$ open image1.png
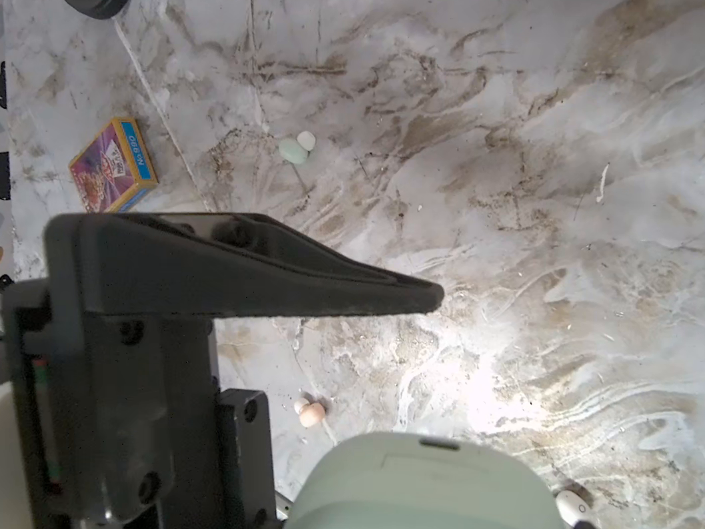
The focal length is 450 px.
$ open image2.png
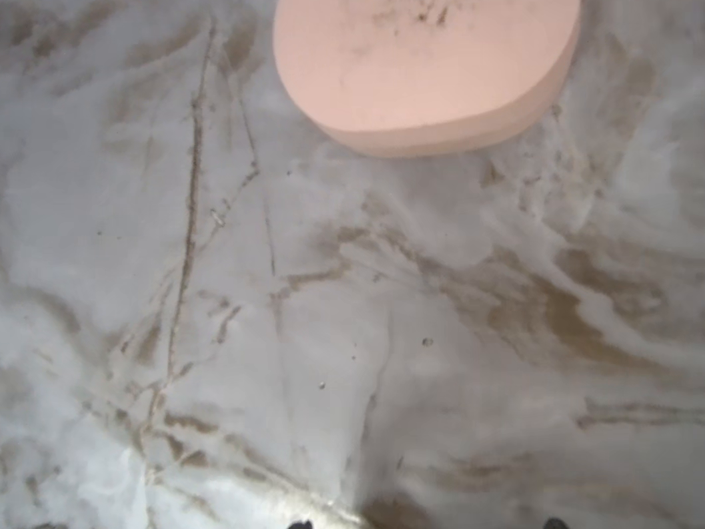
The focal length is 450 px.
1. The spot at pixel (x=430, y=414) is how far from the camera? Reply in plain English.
4.0 inches from the camera.
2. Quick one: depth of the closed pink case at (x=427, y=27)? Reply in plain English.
About 3.2 inches from the camera.
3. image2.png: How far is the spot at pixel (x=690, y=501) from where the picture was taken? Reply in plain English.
That's 3.1 inches.
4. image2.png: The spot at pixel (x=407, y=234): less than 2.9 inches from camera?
No.
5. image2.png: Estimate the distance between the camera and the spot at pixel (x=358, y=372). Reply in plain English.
4.3 inches from the camera.
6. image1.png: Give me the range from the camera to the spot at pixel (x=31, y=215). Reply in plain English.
That's 22.8 inches.
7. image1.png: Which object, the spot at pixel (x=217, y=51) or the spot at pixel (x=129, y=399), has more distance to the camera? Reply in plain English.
It would be the spot at pixel (x=217, y=51).
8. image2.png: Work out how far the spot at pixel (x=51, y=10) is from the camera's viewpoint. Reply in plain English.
Maybe 6.2 inches.
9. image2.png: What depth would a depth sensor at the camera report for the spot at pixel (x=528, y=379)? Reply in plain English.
I'd say 3.7 inches.
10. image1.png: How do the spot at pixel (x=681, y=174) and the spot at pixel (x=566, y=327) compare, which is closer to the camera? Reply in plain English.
The spot at pixel (x=681, y=174) is closest.
